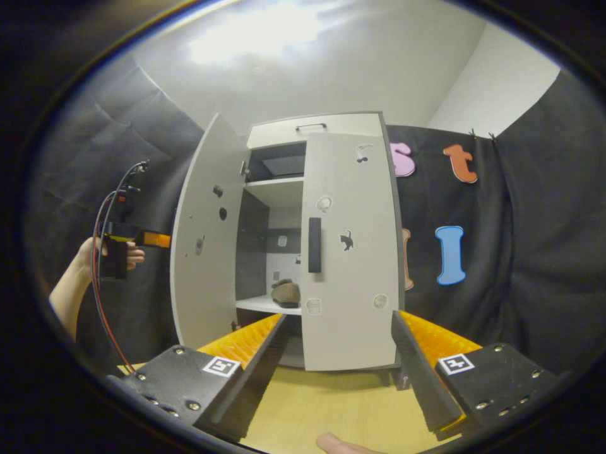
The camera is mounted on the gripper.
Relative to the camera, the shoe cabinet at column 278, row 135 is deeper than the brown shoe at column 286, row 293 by 13.1cm.
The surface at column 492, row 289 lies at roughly 63.1cm from the camera.
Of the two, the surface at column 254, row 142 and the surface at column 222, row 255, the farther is the surface at column 254, row 142.
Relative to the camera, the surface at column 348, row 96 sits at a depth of 158.7cm.
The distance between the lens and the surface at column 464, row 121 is 105.2cm.
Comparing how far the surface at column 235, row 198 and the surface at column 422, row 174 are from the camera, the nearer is the surface at column 235, row 198.
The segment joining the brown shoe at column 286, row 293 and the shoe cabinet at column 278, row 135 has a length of 62.6cm.
